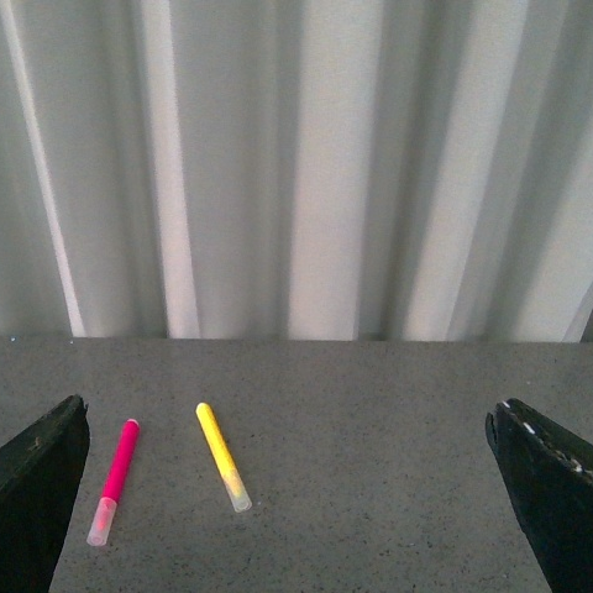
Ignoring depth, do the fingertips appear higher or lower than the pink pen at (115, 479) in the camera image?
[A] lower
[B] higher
B
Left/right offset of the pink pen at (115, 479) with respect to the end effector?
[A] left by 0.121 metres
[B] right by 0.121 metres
A
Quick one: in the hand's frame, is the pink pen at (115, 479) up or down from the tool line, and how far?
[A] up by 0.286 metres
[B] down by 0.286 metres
B
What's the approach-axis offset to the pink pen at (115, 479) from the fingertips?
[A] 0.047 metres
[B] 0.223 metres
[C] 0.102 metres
B
